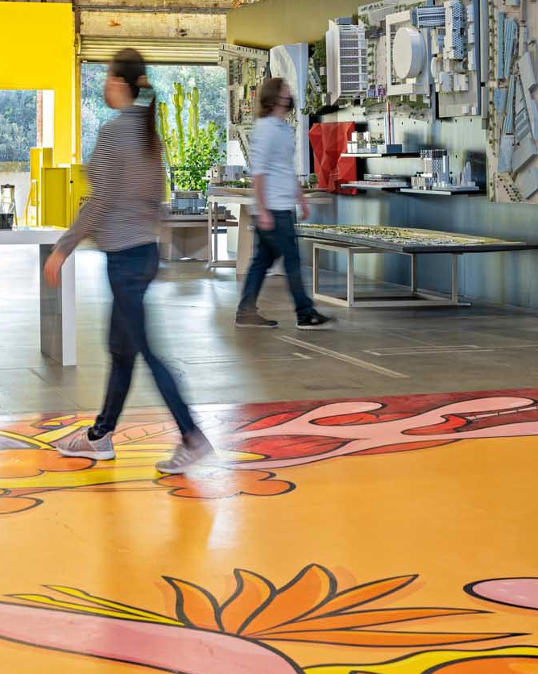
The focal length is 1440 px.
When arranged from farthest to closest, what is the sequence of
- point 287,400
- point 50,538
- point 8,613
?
point 287,400
point 50,538
point 8,613

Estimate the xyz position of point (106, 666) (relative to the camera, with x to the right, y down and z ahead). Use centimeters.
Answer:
(-36, 72, 335)

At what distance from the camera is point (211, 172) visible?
52.8 ft

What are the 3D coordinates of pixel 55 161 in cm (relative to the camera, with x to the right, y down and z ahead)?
(-339, -278, 2285)

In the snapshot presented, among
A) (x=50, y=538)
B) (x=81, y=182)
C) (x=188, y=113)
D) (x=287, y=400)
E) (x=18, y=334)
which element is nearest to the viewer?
(x=50, y=538)

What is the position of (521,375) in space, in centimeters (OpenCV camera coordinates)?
(133, 20, 764)

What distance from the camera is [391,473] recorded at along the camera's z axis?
5.29 metres

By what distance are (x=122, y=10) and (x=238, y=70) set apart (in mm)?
8149

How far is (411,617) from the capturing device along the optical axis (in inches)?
144

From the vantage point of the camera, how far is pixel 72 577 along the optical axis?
402 cm

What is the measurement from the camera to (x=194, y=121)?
62.4 feet

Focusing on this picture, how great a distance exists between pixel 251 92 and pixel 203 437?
496 inches

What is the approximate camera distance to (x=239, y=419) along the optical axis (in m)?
6.33

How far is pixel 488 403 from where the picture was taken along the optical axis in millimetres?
6761

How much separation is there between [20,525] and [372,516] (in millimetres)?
1097

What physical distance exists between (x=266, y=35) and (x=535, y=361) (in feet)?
33.5

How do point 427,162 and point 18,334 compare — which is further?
point 427,162

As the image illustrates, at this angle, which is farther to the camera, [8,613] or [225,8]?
[225,8]

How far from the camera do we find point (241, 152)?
56.6 ft

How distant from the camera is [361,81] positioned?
13.8 meters

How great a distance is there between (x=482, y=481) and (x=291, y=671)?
6.47 ft

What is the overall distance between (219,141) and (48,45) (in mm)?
4044

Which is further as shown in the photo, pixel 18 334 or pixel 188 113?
pixel 188 113
